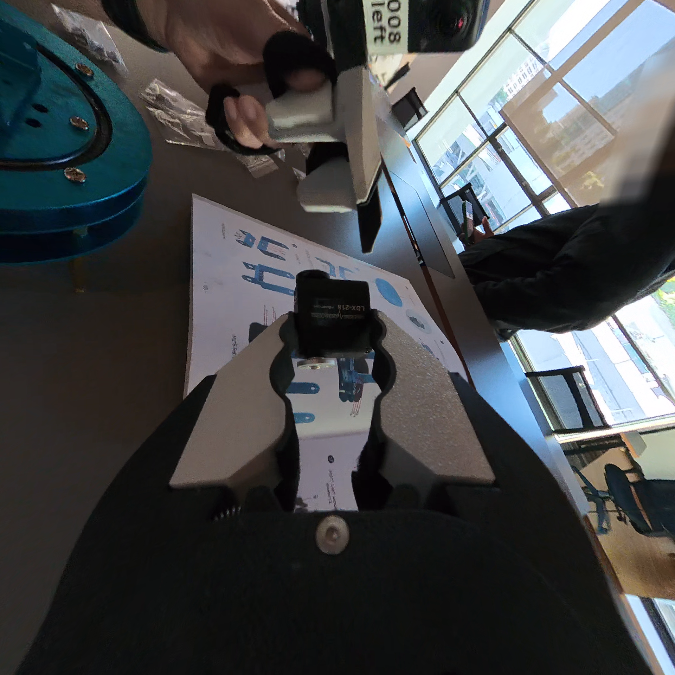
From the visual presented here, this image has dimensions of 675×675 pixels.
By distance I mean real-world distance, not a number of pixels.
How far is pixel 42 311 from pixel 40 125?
83 mm

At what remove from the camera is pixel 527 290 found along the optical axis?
0.65 meters

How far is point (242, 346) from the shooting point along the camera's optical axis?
0.17 meters

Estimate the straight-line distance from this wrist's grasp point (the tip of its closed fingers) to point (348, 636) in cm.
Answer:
12.6

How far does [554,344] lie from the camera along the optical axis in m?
2.95

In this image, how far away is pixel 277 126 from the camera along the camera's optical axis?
0.15 m

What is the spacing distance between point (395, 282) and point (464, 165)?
4.67 m

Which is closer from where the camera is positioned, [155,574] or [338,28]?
[155,574]

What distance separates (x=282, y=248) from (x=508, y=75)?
206.30 inches

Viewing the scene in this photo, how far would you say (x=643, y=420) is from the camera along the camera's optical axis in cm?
235.8

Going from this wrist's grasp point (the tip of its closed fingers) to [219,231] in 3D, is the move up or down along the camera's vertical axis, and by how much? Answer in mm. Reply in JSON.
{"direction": "up", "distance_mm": 73}

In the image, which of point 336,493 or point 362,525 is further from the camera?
point 336,493

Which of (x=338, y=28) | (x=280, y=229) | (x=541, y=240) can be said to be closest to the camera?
(x=338, y=28)

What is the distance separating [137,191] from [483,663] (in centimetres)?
18.3

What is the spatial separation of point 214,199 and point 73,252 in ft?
0.52

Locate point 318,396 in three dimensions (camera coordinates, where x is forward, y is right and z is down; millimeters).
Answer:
(197, -13, 41)

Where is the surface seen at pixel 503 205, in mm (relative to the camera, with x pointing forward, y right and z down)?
(3529, 2070, -1641)

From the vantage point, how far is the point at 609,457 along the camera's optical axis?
10.512ft

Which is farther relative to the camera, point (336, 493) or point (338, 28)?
point (336, 493)

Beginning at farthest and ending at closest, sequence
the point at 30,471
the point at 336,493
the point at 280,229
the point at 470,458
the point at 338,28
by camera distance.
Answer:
the point at 280,229, the point at 336,493, the point at 338,28, the point at 30,471, the point at 470,458

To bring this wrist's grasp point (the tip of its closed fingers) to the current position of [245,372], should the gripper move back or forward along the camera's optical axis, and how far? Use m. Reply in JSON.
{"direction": "back", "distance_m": 0.060}

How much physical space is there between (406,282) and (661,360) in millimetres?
3257

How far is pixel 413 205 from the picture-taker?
0.58 m

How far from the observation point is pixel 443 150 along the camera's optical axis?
14.240 feet

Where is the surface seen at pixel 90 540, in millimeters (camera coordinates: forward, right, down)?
(53, -46, 38)

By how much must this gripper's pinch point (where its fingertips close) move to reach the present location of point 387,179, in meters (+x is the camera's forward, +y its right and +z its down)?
(0.402, 0.100, -0.296)

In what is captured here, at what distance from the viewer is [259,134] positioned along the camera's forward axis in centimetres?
19.8
